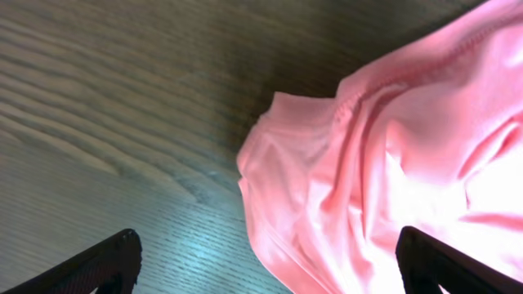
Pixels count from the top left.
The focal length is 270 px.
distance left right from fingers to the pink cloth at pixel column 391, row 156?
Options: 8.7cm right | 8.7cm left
8.7cm right
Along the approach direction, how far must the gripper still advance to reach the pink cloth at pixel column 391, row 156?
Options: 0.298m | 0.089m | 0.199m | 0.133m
0.089m
